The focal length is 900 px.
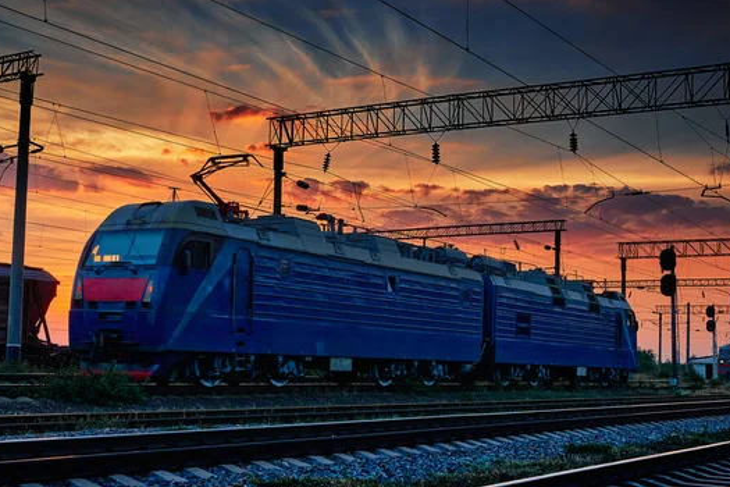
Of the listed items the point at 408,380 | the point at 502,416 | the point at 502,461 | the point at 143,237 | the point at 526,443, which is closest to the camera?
the point at 502,461

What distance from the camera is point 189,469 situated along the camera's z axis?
9831 millimetres

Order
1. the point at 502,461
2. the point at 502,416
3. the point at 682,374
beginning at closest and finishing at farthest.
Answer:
the point at 502,461, the point at 502,416, the point at 682,374

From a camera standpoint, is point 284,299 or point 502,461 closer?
point 502,461

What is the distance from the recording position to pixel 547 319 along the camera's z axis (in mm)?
36147

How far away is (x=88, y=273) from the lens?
2117 centimetres

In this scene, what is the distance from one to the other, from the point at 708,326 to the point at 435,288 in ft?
160

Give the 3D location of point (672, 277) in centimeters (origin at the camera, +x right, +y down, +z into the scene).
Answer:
(1015, 113, 2970)

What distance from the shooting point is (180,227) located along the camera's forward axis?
20.6 metres

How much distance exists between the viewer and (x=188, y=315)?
20.4 metres

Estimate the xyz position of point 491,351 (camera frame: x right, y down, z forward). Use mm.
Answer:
(4590, 3910, 32677)

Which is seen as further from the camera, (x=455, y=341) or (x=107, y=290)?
(x=455, y=341)

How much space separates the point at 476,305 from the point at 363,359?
6510 millimetres

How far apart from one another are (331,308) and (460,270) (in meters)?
8.04

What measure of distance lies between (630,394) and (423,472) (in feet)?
90.7

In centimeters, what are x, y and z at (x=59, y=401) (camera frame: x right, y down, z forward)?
(-611, 316, 1812)

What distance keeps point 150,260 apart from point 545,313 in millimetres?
20050

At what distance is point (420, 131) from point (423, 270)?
19.2 ft

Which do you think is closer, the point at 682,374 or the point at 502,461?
the point at 502,461

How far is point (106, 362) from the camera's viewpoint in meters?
20.5

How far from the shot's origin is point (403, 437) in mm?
12979

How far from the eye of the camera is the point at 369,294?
26377mm

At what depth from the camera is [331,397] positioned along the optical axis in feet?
76.5
